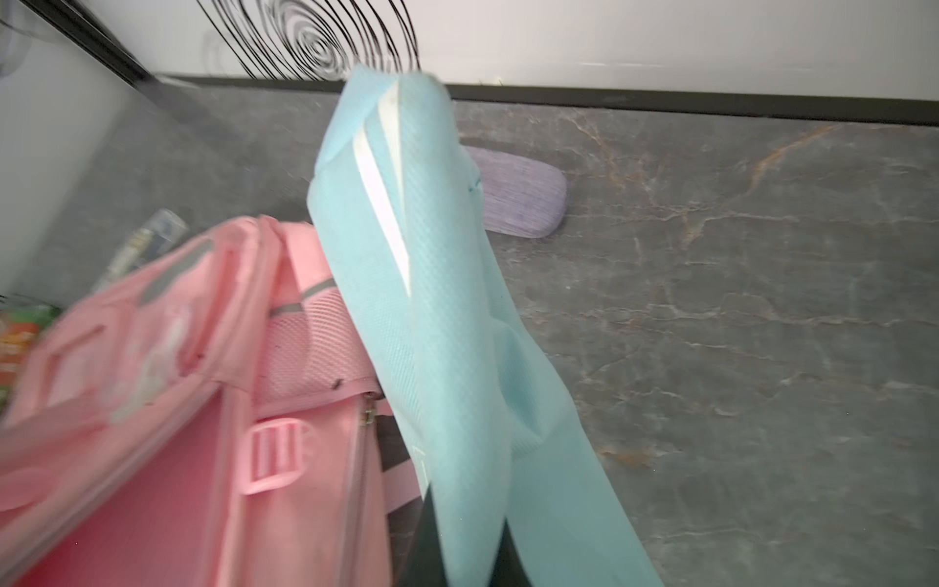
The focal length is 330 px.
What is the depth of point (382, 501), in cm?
22.8
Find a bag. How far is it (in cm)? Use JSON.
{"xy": [152, 406], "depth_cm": 19.8}
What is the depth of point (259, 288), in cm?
25.0
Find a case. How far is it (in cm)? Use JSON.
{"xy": [524, 198], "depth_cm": 26.5}
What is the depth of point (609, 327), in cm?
25.3
